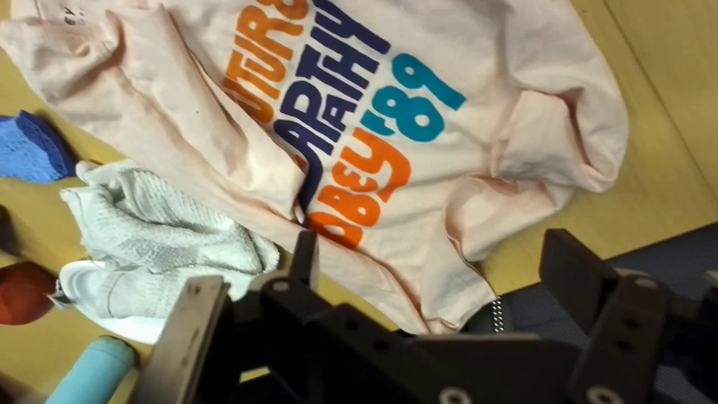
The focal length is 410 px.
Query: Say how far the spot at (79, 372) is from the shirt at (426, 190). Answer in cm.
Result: 55.7 cm.
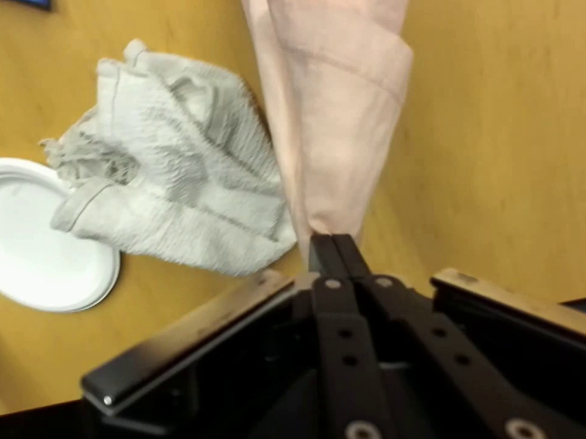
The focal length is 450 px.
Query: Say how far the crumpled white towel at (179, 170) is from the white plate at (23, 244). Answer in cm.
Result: 21.9 cm.
